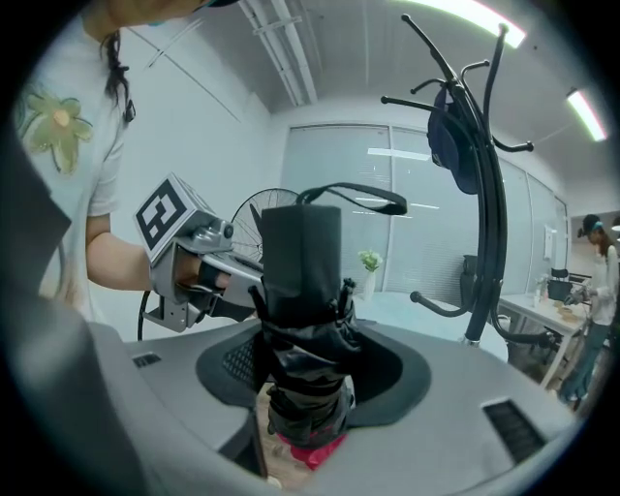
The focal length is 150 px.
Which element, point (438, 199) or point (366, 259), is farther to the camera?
point (438, 199)

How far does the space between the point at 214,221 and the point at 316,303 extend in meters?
0.148

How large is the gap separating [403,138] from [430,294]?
1.590 m

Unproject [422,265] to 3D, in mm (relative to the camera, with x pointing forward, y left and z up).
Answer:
(1150, -1033, -185)

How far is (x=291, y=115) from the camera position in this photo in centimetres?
140.0

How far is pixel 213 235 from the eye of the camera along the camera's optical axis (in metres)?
0.136

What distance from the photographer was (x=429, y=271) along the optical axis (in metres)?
1.133

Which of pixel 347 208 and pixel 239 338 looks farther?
pixel 347 208

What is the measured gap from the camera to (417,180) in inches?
44.91

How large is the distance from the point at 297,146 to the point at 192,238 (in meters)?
1.684

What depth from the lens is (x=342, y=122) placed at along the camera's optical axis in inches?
49.58

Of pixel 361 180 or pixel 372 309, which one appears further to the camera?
pixel 361 180

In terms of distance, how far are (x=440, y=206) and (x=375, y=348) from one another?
1.628m

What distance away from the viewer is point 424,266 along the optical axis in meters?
1.145

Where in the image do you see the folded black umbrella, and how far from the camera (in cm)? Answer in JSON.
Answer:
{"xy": [301, 290], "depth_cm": 7.5}

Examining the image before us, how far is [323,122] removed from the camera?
131.2 centimetres

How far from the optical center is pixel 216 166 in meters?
0.954

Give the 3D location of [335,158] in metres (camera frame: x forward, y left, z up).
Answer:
(1.323, -0.248, 0.875)
